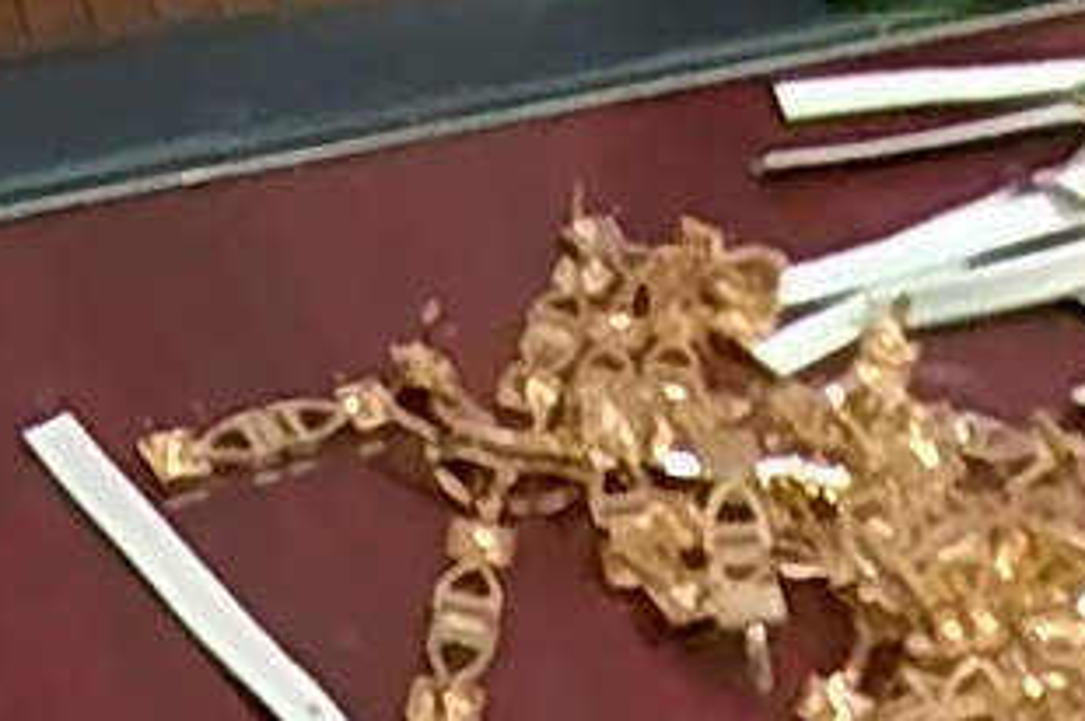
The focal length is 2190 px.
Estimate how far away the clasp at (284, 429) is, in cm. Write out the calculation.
Endpoints: (144, 471), (397, 407)
Real span ≈ 4.9 cm
Apparent span = √((397 - 144)² + (471 - 407)²) = 261 px
Depth = focal length · real span / apparent span = 2190 · 4.9 / 261 = 41.1 cm
